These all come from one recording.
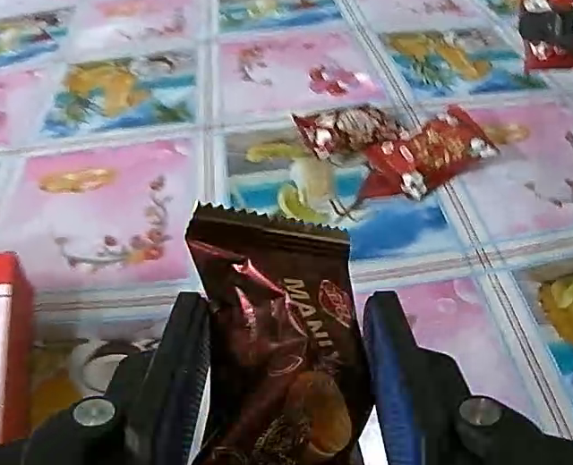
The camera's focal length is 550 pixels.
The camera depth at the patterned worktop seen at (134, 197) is 0.33 m.
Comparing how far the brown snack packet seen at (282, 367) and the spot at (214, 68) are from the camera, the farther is the spot at (214, 68).
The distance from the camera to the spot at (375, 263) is 0.29 m.
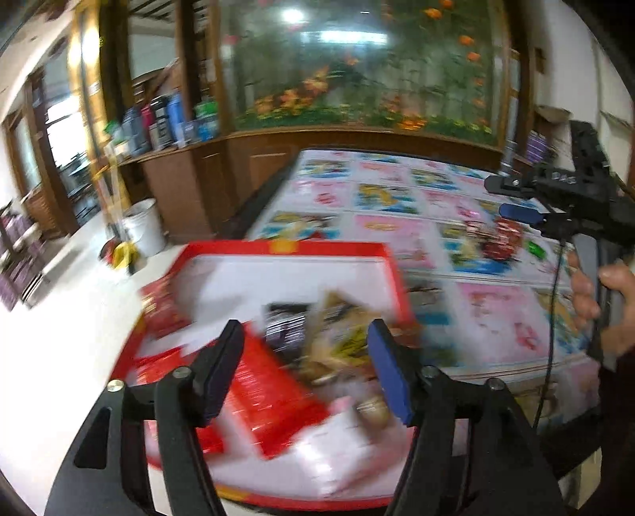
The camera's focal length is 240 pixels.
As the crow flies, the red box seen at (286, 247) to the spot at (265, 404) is 0.19 m.
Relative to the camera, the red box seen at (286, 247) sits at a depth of 0.30 m.
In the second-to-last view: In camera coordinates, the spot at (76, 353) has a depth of 0.25 m.
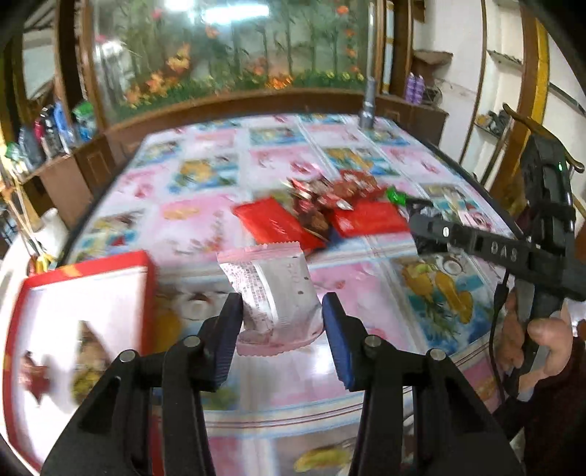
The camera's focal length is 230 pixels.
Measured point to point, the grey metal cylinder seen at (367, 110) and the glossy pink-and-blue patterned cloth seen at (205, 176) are 0.47 m apart.
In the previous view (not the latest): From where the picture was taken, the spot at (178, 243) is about 1.73 m away.
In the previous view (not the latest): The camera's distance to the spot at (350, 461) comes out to 0.11 m.
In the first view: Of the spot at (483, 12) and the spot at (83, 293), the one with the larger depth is the spot at (483, 12).
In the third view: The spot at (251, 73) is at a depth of 1.06 m.
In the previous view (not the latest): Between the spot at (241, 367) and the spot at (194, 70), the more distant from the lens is the spot at (194, 70).
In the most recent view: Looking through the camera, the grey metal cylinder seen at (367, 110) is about 0.51 m away.
